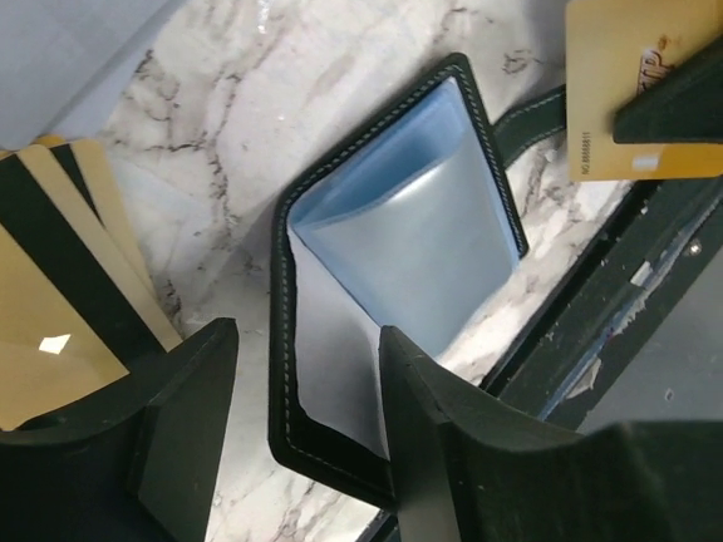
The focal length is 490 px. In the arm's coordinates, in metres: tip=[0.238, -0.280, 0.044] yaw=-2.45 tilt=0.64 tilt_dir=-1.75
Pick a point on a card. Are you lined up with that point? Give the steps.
Card: at (631, 34)
Going straight down, the gripper lands at: (303, 337)
Error right in the picture ≈ 0.110 m
Error up in the picture ≈ 0.081 m
Picture right, in the arm's axes = (cos(yaw), sin(yaw)) = (cos(-2.45), sin(-2.45)) = (-0.770, -0.638)
Picture up, in the arm's axes = (-sin(yaw), cos(yaw)) = (0.638, -0.770)
Move = error right * picture right + error up * picture up = 0.110 * (-0.770, -0.638) + 0.081 * (0.638, -0.770) = (-0.033, -0.133) m
New position = tip + move = (0.238, -0.280) + (-0.033, -0.133) = (0.205, -0.413) m
Length of the move = sqrt((-0.033)^2 + (-0.133)^2) = 0.137 m
Lined up (within 0.02 m)? 0.137 >= 0.02, so no
